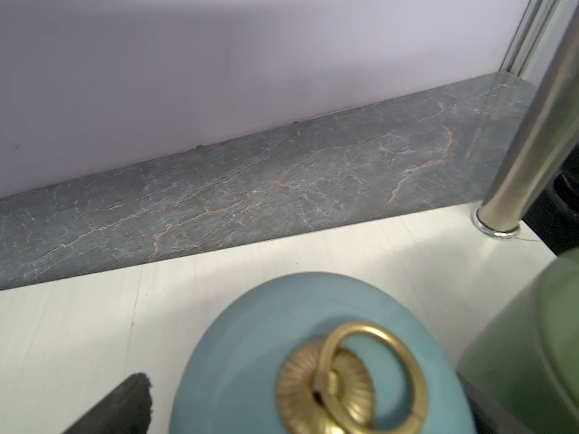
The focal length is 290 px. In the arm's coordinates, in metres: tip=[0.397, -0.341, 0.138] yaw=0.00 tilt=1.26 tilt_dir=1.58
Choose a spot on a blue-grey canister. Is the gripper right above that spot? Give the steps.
Blue-grey canister: pixel (317, 374)
Spot straight below the gripper: (288, 389)
Gap right in the picture: about 0.008 m
Gap up in the picture: about -0.008 m (measured parallel to the ground, though from here the point appears above the landing spot)
Picture right, in the arm's axes = (cos(yaw), sin(yaw)) = (cos(0.00), sin(0.00)) = (1.000, 0.000)
Picture up, in the arm's axes = (-sin(yaw), cos(yaw)) = (0.000, 1.000)
Move = gap right * picture right + gap up * picture up = 0.008 * (1.000, 0.000) + (-0.008) * (0.000, 1.000) = (0.008, -0.008) m
Target = tip + move = (0.397, -0.341) + (0.008, -0.008) = (0.405, -0.349) m
Length of the move = sqrt(0.008^2 + (-0.008)^2) = 0.011 m
Lined up (within 0.02 m)? 0.011 < 0.02, so yes
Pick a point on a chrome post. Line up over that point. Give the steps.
Chrome post: pixel (560, 101)
Spot straight below the gripper: (288, 389)
Gap right in the picture: about 0.139 m
Gap up in the picture: about 0.114 m
Picture right, in the arm's axes = (cos(yaw), sin(yaw)) = (cos(0.00), sin(0.00)) = (1.000, 0.000)
Picture up, in the arm's axes = (-sin(yaw), cos(yaw)) = (0.000, 1.000)
Move = gap right * picture right + gap up * picture up = 0.139 * (1.000, 0.000) + 0.114 * (0.000, 1.000) = (0.139, 0.114) m
Target = tip + move = (0.397, -0.341) + (0.139, 0.114) = (0.536, -0.227) m
Length of the move = sqrt(0.139^2 + 0.114^2) = 0.180 m
Lined up to begin with (within 0.02 m)? 0.180 >= 0.02, so no
